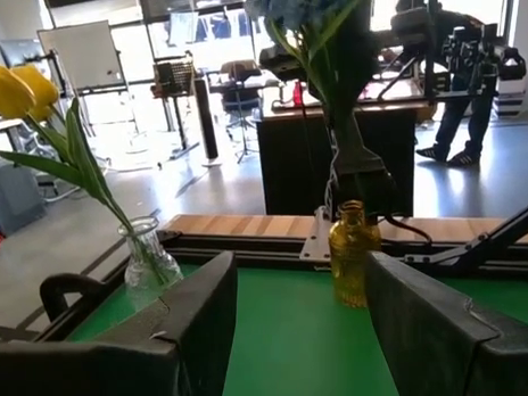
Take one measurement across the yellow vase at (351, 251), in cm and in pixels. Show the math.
Actual size ≈ 12.1 cm
Opposite edges: (340, 299), (362, 207)
Apparent size = √((362 - 340)² + (299 - 207)²) = 95 px
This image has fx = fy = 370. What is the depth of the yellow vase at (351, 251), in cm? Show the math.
Depth = focal length · actual size / apparent size = 370 · 12.1 / 95 = 47.1 cm
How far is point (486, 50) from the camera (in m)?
1.61
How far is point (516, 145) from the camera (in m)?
3.41
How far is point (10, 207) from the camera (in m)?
2.98
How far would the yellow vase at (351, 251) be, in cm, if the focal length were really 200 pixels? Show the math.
Depth = focal length · actual size / apparent size = 200 · 12.1 / 95 = 25.5 cm
